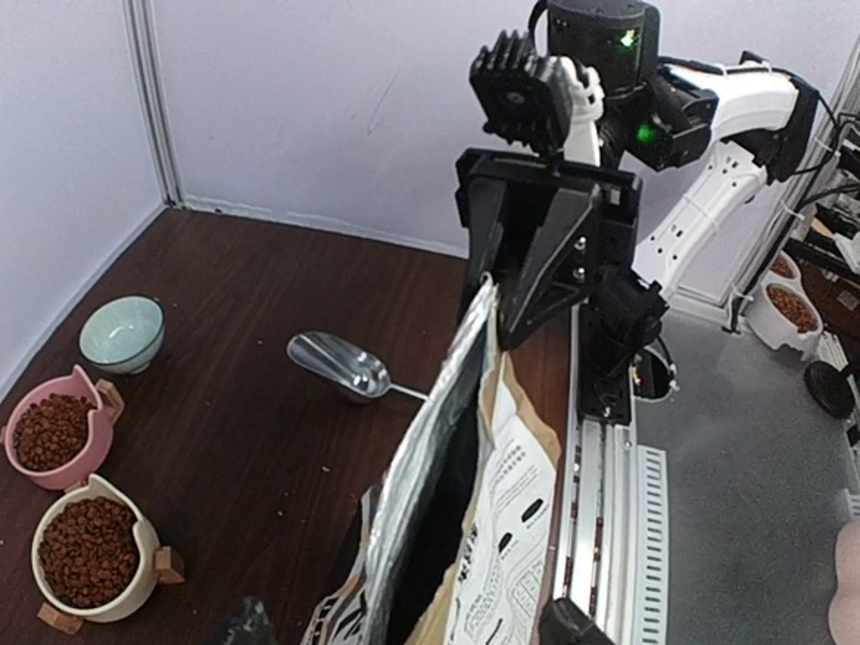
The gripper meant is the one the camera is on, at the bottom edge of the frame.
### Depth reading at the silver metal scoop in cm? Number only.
53

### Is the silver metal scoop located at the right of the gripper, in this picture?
No

